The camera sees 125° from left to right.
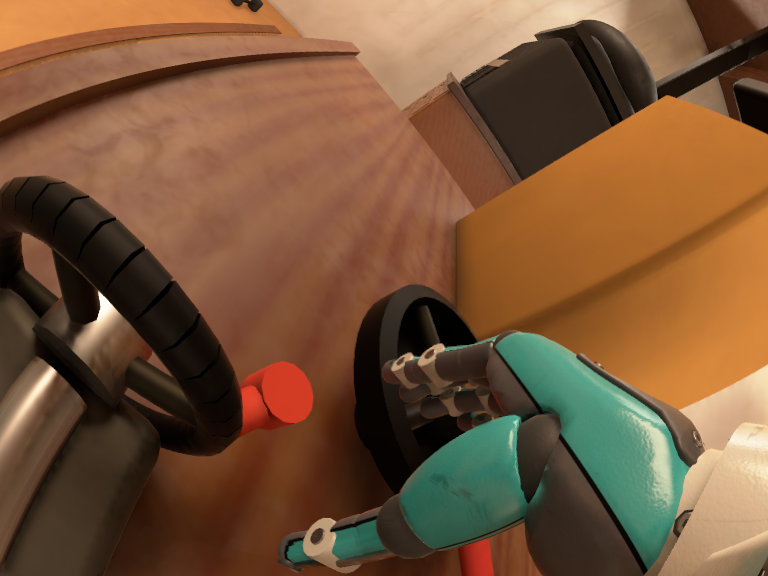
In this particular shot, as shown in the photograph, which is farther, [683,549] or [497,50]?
[497,50]

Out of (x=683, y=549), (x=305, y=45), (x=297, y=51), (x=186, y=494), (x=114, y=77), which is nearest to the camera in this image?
(x=683, y=549)

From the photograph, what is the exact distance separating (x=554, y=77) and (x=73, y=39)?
2821mm

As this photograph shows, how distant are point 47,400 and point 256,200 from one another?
246mm

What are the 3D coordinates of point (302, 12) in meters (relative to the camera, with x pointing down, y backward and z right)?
(-3.257, -3.201, -0.964)

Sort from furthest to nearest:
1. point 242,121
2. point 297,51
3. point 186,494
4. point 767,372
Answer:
point 767,372
point 297,51
point 242,121
point 186,494

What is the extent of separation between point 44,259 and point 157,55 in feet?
0.719

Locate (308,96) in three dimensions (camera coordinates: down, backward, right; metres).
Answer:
(-0.285, -0.464, -0.112)

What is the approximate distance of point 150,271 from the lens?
65 millimetres

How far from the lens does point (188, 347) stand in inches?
2.80

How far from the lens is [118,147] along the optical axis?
0.184 metres

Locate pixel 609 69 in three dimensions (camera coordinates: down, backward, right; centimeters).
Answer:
(-149.1, -173.3, 153.9)

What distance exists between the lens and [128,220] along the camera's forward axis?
0.177 metres

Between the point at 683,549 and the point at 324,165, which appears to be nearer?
the point at 683,549

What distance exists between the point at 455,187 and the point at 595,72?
6.506 feet

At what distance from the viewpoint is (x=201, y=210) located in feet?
0.756

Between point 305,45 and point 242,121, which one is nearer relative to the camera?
point 242,121

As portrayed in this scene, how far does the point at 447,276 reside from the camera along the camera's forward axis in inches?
22.61

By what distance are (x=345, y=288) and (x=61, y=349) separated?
0.877 feet

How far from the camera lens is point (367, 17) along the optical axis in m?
3.181

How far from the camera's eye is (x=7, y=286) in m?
0.079

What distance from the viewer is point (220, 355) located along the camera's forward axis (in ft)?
0.266

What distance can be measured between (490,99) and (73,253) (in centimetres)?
248.2
